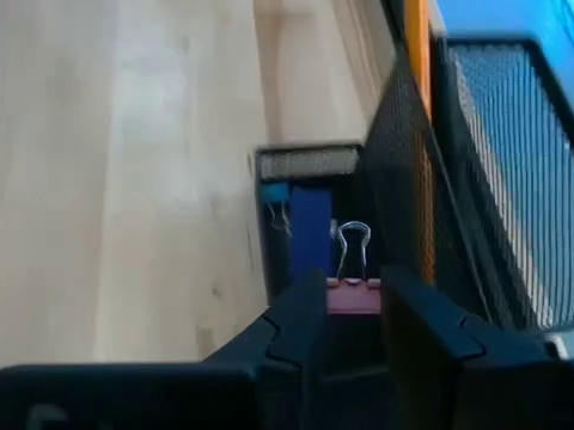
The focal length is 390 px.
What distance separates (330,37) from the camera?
0.268 metres

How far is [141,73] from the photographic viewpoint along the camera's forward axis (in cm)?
24.5

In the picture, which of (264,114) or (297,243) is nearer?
(297,243)

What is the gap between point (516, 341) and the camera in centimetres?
6.2

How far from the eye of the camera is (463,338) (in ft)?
0.209

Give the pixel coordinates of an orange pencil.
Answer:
(416, 72)

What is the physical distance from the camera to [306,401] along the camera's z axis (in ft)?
0.212

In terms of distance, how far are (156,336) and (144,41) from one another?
18.3 cm

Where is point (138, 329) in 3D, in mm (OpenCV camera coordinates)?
(-68, 53, 186)

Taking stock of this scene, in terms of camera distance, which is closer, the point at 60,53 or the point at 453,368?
the point at 453,368

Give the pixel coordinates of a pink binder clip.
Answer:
(347,293)

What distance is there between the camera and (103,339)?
183mm

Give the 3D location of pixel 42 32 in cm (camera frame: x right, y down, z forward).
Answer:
(-14.9, -11.2, 25.2)

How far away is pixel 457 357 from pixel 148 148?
0.204m

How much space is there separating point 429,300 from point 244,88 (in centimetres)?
19.9

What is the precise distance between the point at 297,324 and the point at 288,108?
0.191m

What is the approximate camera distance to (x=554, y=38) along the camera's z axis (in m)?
1.491

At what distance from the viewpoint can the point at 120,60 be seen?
0.812 ft

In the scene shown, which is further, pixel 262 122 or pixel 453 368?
pixel 262 122
